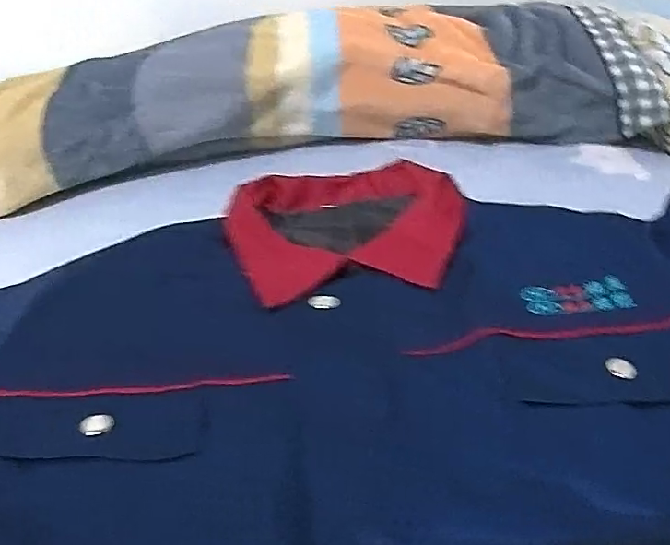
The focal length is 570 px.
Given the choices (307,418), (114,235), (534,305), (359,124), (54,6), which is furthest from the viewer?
(54,6)

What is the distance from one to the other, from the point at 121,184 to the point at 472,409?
0.452 meters

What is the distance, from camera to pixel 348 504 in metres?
0.214

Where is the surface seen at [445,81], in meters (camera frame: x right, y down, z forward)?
(0.105, -0.188, 0.520)

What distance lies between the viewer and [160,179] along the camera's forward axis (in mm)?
559

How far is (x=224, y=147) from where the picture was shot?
558mm

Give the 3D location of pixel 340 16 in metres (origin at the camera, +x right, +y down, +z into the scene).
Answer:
(0.007, -0.282, 0.575)

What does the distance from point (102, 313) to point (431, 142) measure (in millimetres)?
363

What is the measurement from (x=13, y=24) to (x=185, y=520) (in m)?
1.038

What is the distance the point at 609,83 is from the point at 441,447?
0.444m

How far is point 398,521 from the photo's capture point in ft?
0.671

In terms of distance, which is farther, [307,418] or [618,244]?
[618,244]

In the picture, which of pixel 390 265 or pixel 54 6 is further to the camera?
pixel 54 6

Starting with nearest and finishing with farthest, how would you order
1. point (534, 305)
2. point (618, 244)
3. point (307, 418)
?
1. point (307, 418)
2. point (534, 305)
3. point (618, 244)

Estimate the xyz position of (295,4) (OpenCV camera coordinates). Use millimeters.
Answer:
(-67, -497, 956)

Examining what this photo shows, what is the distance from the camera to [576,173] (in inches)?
19.15

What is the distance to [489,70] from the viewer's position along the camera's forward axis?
0.517m

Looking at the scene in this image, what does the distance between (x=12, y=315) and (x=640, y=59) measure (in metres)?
0.618

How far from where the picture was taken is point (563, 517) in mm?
196

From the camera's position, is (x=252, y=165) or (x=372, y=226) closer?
(x=372, y=226)

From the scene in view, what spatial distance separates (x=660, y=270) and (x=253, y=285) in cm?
26.6

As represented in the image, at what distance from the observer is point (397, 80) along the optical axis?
1.717 ft

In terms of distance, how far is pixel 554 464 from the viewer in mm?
218
